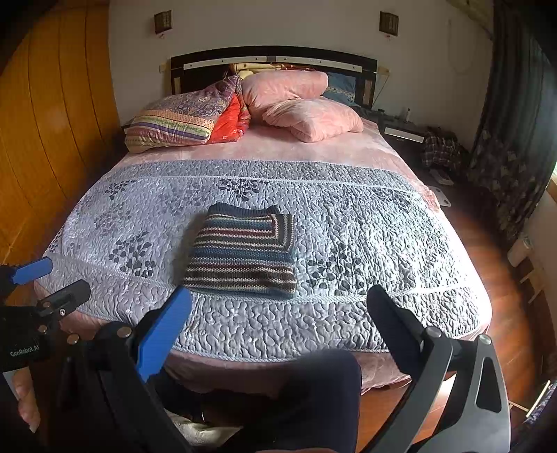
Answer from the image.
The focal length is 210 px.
1. Before the grasp: does the striped knit garment @ (245, 252) fit within a 10 centimeters grip aperture?
Options: Yes | No
No
2. depth from camera for the striped knit garment @ (245, 252)
Options: 47 centimeters | 81 centimeters
47 centimeters
3. From where the camera stands, is the grey quilted bedspread @ (365, 223) or the nightstand @ (403, 134) closer?
Options: the nightstand | the grey quilted bedspread
the grey quilted bedspread
